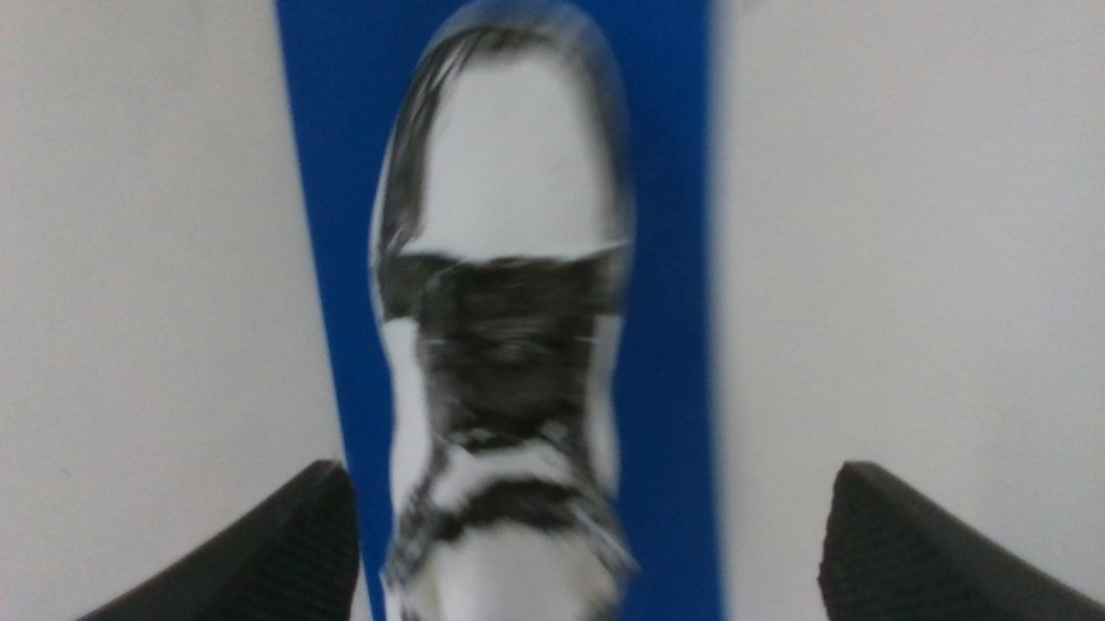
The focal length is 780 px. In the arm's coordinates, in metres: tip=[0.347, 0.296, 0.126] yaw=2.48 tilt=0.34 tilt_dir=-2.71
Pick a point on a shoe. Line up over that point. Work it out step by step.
Shoe: pixel (501, 311)
Spot straight below the gripper: (549, 448)
Gap right in the image ≈ -0.010 m
Gap up in the image ≈ 0.028 m
Image right, in the arm's axes = (cos(yaw), sin(yaw)) = (cos(2.48), sin(2.48)) = (-0.789, 0.614)
Image up, in the arm's axes = (-sin(yaw), cos(yaw)) = (-0.614, -0.789)
Move = gap right × image right + gap up × image up = -0.010 × (-0.789, 0.614) + 0.028 × (-0.614, -0.789) = (-0.009, -0.028) m
Target = tip + move = (0.347, 0.296) + (-0.009, -0.028) = (0.338, 0.268) m
Length of the move = √((-0.009)² + (-0.028)²) = 0.029 m
Lined up before moving (within 0.02 m)? 0.029 ≥ 0.02, so no
